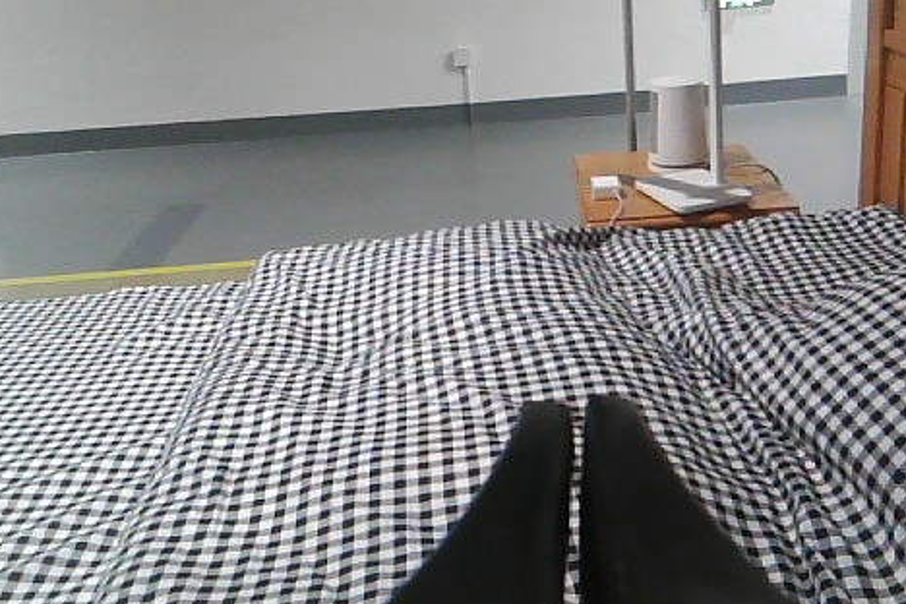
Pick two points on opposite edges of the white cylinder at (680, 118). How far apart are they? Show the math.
Physical span ≈ 18.1 cm
Edge pixels: (680, 80), (680, 167)
Span in the image = 167 - 80 = 87 px
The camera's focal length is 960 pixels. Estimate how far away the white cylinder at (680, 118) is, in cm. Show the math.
Depth = focal length * physical span / span in the image = 960 * 18.1 / 87 = 199.7 cm
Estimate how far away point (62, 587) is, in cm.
87.5
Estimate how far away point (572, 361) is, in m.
1.03
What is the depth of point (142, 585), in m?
0.74
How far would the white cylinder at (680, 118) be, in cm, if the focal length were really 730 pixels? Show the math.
Depth = focal length * physical span / span in the image = 730 * 18.1 / 87 = 151.9 cm
